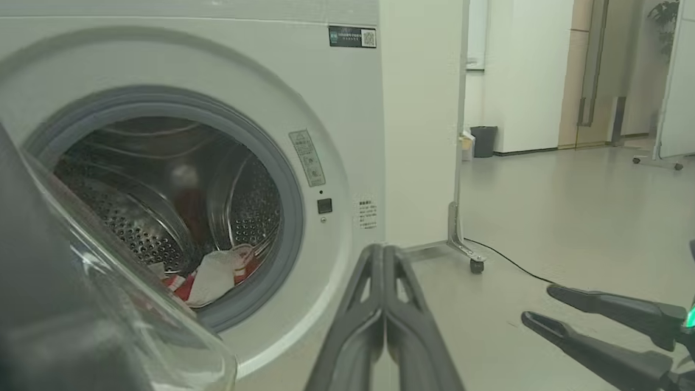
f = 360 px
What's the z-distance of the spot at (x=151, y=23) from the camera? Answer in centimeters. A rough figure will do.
about 39 cm

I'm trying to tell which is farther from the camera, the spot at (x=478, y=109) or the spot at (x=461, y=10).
the spot at (x=478, y=109)

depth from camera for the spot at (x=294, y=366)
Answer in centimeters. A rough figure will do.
about 54 cm

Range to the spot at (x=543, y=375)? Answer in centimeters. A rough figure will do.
about 76 cm

